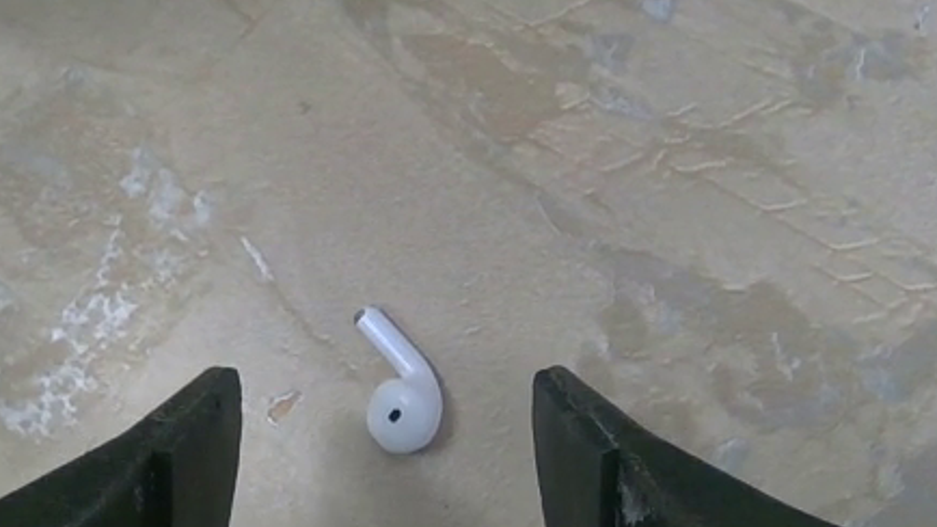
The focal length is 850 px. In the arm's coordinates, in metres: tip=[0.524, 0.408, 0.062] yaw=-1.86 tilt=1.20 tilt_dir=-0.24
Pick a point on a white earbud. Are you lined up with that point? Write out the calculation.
White earbud: pixel (404, 407)
Spot straight below the gripper: (405, 409)
Gap right in the image: about 0.000 m
Gap up in the image: about 0.000 m
Image right, in the arm's axes = (cos(yaw), sin(yaw)) = (cos(-1.86), sin(-1.86)) = (-0.285, -0.958)
Image up, in the arm's axes = (-sin(yaw), cos(yaw)) = (0.958, -0.285)
Move = gap right * image right + gap up * image up = 0.000 * (-0.285, -0.958) + 0.000 * (0.958, -0.285) = (0.000, 0.000) m
Target = tip + move = (0.524, 0.408) + (0.000, 0.000) = (0.524, 0.408) m
Length of the move = sqrt(0.000^2 + 0.000^2) = 0.000 m
Lined up (within 0.02 m)? 0.000 < 0.02, so yes
